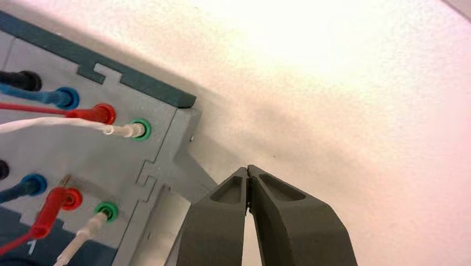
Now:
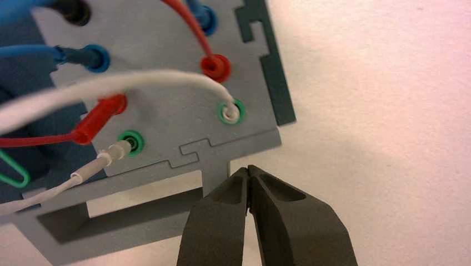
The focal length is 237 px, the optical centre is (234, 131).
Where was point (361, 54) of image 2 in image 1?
hidden
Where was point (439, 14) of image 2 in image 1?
[283, 157]
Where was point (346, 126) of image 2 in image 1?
hidden
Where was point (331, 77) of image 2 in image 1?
hidden
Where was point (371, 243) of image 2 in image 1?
out of view
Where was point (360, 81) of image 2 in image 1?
hidden
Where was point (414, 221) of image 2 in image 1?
out of view
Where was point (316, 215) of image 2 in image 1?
on the gripper
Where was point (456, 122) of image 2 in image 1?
hidden
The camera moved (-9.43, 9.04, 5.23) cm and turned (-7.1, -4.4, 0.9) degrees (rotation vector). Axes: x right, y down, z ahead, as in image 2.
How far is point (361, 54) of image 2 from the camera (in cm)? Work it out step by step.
Same point in image 1: hidden, so can't triangulate
Depth by eye ≈ 19.6 cm
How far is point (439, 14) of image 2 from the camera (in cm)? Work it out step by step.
Same point in image 1: (283, 157)
Lens distortion: small
Without the rotation = (283, 157) rotated by (7.1, 4.4, -0.9) degrees = (302, 127)
Parallax in x = 302 - 439 = -137 px
Pixels from centre = 302 - 234 = 68 px
Depth = (focal length * move right - pixels from centre * move ahead) / parallax = (237 * (-9.43) - 68 * 5.23) / (-137) = (-2234.91 - 355.64) / (-137) = -2590.55 / (-137) = 18.9 cm
